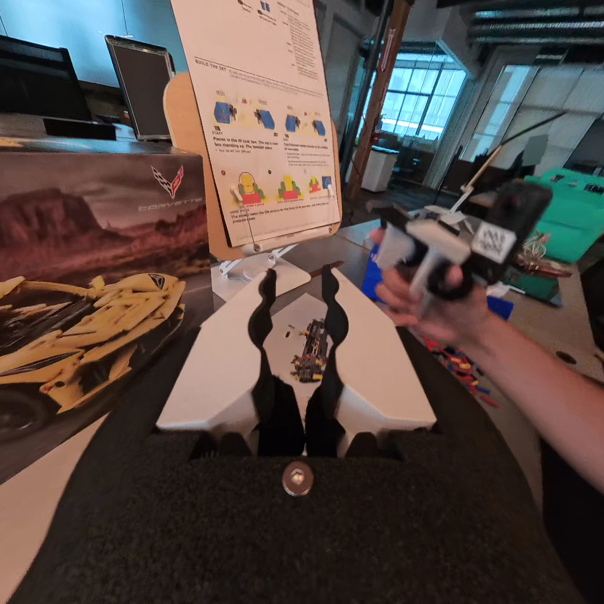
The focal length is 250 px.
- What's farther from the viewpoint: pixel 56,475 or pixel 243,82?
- Pixel 243,82.
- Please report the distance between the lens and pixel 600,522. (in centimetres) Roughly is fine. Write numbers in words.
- Twenty-six centimetres.
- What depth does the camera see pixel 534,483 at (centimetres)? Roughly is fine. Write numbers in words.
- Thirty-one centimetres.
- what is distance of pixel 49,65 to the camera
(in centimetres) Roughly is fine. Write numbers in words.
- One hundred fifty-six centimetres.
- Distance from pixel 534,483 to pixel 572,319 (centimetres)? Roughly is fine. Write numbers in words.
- Sixty centimetres.
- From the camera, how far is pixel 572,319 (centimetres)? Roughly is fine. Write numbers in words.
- Sixty-eight centimetres.
